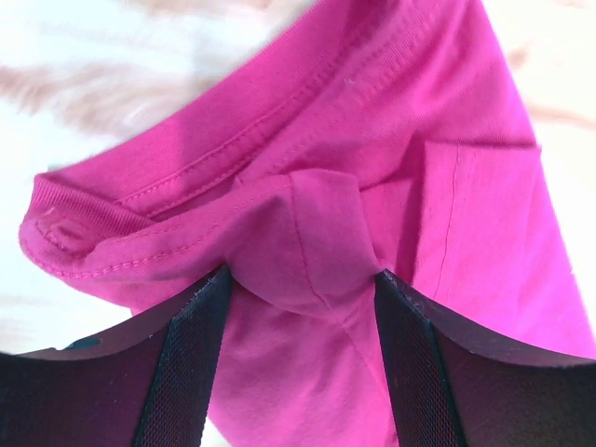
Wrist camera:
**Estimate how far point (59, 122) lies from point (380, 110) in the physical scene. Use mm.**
118 mm.

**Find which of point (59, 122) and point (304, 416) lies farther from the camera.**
Point (304, 416).

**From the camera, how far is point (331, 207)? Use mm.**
138 mm.

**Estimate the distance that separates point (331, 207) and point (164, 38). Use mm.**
85 mm.

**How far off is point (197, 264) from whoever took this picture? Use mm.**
136 mm.

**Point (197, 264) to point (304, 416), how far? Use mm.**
86 mm.

